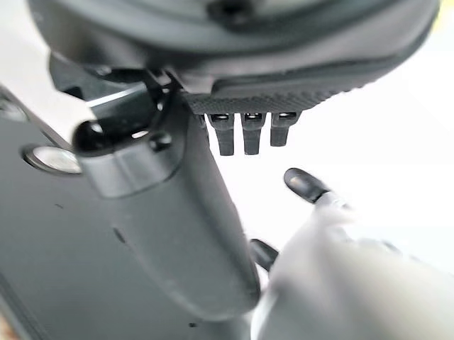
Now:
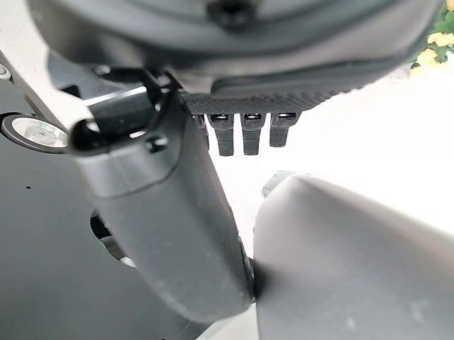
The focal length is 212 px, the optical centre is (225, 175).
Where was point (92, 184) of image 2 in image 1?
on the gripper
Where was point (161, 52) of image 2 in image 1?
on the gripper
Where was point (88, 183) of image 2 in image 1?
on the gripper
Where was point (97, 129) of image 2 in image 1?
on the gripper
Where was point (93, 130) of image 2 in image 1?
on the gripper
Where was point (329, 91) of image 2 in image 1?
on the gripper
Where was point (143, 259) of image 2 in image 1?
on the gripper
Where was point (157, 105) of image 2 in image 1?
on the gripper
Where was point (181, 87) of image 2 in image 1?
on the gripper
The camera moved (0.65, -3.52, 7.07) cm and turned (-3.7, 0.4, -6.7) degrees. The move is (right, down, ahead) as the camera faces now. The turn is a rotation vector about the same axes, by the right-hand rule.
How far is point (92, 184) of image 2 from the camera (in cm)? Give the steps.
In image 1: it moves with the camera, so can't triangulate
Depth by eye ≈ 5.3 cm
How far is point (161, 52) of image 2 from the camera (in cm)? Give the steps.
In image 1: it moves with the camera, so can't triangulate
Depth by eye ≈ 4.8 cm
